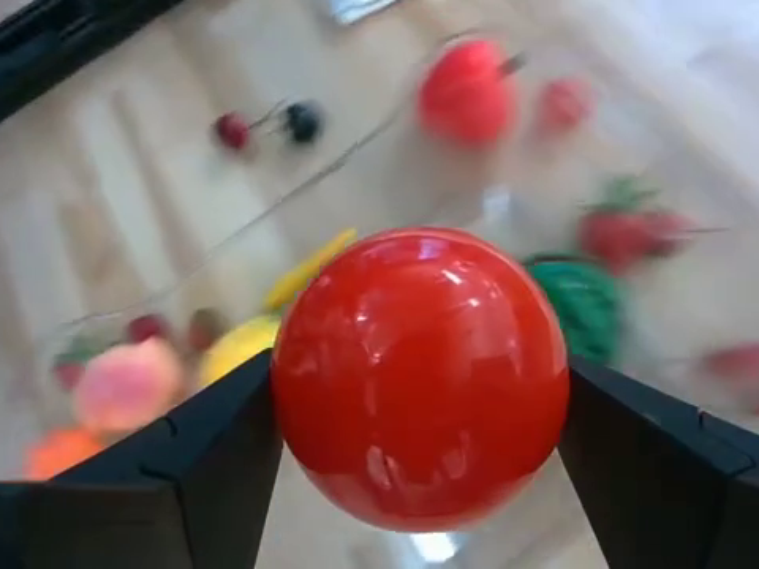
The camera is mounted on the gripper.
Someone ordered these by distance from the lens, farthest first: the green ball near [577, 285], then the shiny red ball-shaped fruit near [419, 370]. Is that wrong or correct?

correct

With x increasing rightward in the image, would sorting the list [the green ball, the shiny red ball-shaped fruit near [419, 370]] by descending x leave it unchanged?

yes

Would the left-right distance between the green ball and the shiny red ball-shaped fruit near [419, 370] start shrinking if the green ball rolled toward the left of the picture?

yes

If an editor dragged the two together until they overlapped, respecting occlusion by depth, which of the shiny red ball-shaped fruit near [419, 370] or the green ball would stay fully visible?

the shiny red ball-shaped fruit

